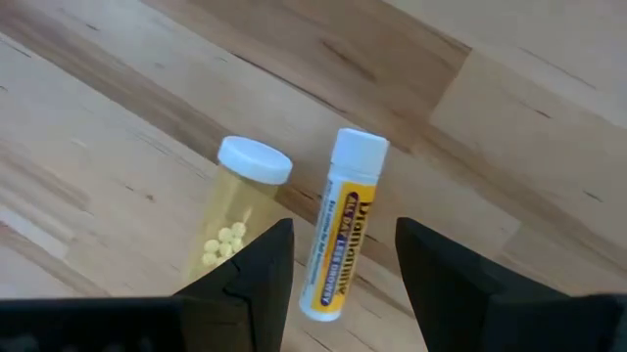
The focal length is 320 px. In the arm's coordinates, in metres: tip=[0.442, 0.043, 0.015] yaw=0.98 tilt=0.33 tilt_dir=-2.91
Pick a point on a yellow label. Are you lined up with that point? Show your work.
Yellow label: at (342, 230)
Where the gripper would land: (351, 227)
Error right in the picture: about -0.004 m
Error up in the picture: about -0.001 m
Picture right, in the arm's axes = (cos(yaw), sin(yaw)) = (cos(0.98), sin(0.98)) = (0.557, 0.830)
Picture up, in the arm's axes = (-sin(yaw), cos(yaw)) = (-0.830, 0.557)
Move = error right * picture right + error up * picture up = -0.004 * (0.557, 0.830) + (-0.001) * (-0.830, 0.557) = (-0.001, -0.004) m
Goal = tip + move = (0.442, 0.043) + (-0.001, -0.004) = (0.441, 0.039) m
Length of the move = sqrt((-0.001)^2 + (-0.004)^2) = 0.004 m
Lined up (within 0.02 m)? 0.004 < 0.02, so yes
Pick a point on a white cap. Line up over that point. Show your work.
White cap: at (255, 159)
Where the gripper would land: (351, 227)
Error right in the picture: about -0.037 m
Error up in the picture: about 0.022 m
Picture right, in the arm's axes = (cos(yaw), sin(yaw)) = (cos(0.98), sin(0.98)) = (0.557, 0.830)
Picture up, in the arm's axes = (-sin(yaw), cos(yaw)) = (-0.830, 0.557)
Move = error right * picture right + error up * picture up = -0.037 * (0.557, 0.830) + 0.022 * (-0.830, 0.557) = (-0.039, -0.018) m
Goal = tip + move = (0.442, 0.043) + (-0.039, -0.018) = (0.403, 0.025) m
Length of the move = sqrt((-0.039)^2 + (-0.018)^2) = 0.043 m
Lined up before the move (within 0.02 m)? 0.043 >= 0.02, so no
